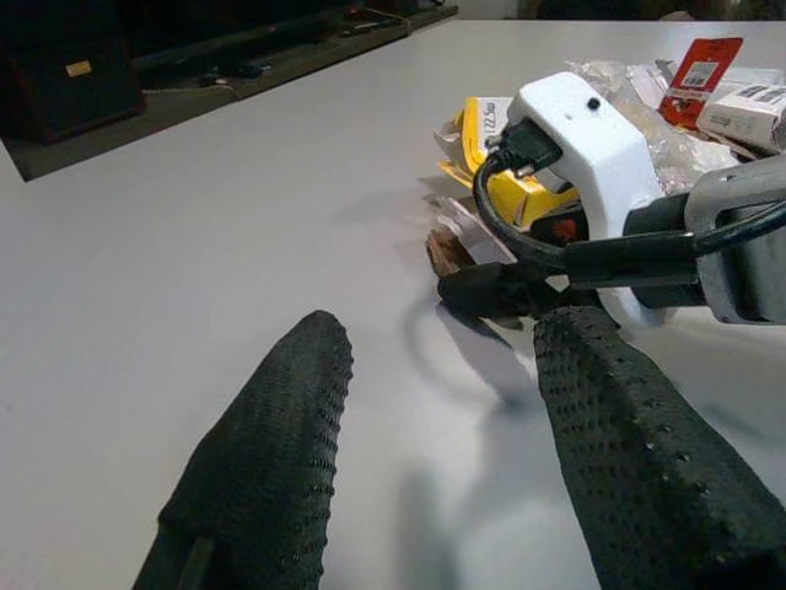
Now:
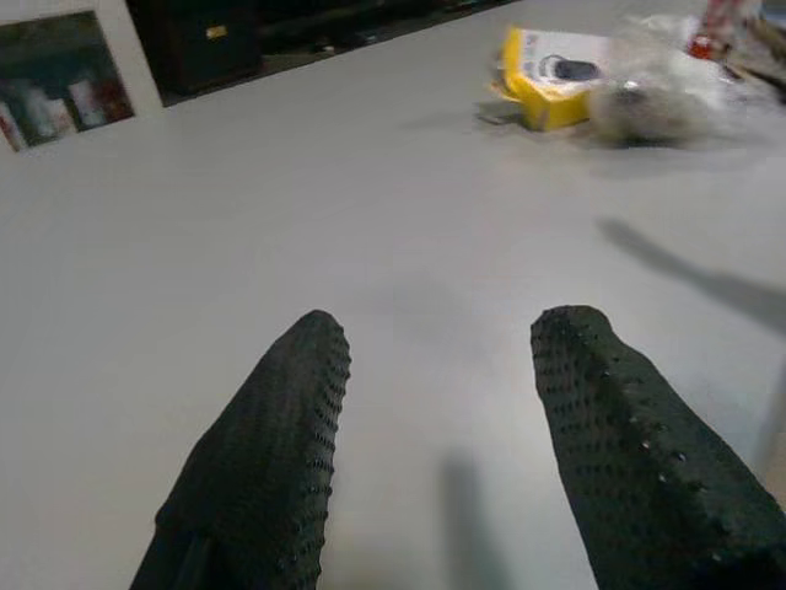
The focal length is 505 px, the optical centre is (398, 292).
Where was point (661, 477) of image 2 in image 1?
on the gripper
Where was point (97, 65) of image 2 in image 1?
out of view
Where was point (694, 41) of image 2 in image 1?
[665, 103]
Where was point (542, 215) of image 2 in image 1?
hidden
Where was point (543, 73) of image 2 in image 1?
hidden
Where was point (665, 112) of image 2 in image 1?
hidden
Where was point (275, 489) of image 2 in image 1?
on the gripper
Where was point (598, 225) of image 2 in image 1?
hidden
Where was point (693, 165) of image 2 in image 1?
hidden
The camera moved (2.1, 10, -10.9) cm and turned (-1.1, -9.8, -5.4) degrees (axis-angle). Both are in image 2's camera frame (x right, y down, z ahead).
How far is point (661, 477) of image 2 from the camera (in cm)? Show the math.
In image 1: it moves with the camera, so can't triangulate
Depth ≈ 6.1 cm
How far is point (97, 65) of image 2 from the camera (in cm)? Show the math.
In image 1: out of view, so can't triangulate
Depth ≈ 98.6 cm
